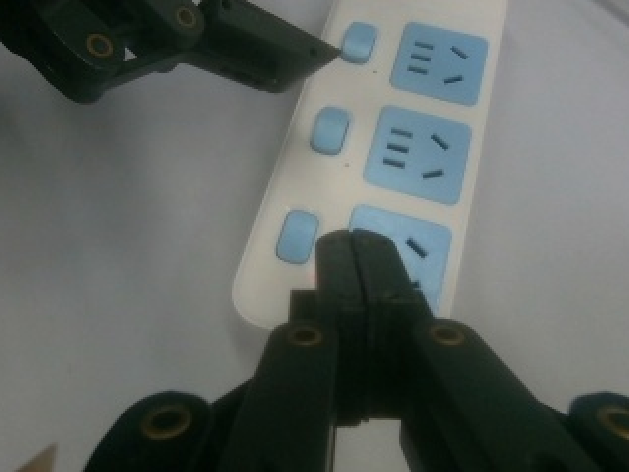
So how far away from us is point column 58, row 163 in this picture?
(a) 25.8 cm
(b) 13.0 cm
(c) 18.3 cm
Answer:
c
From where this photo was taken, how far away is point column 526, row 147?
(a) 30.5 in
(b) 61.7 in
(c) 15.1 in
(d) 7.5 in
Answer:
d
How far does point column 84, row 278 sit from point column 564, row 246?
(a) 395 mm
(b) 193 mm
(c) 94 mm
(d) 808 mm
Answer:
b
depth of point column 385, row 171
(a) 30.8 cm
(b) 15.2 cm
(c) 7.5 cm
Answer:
b
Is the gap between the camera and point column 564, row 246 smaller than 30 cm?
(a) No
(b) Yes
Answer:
b
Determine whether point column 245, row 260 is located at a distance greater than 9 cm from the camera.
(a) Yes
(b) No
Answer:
a
